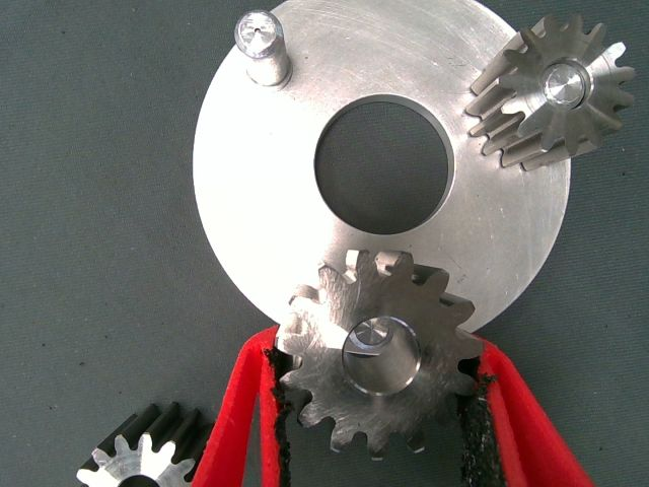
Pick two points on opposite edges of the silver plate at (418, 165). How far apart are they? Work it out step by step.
Physical size ≈ 13.3 cm
Endpoints: (195, 165), (569, 165)
Size in the image = 569 - 195 = 374 px
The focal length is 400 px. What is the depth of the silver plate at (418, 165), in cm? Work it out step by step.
Distance from the camera = focal length * physical size / size in the image = 400 * 13.3 / 374 = 14.2 cm
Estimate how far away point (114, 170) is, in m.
0.14
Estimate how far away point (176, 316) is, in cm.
14.5
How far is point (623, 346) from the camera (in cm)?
15.3
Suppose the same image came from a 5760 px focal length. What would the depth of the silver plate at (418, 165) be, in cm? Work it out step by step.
Distance from the camera = focal length * physical size / size in the image = 5760 * 13.3 / 374 = 204.8 cm
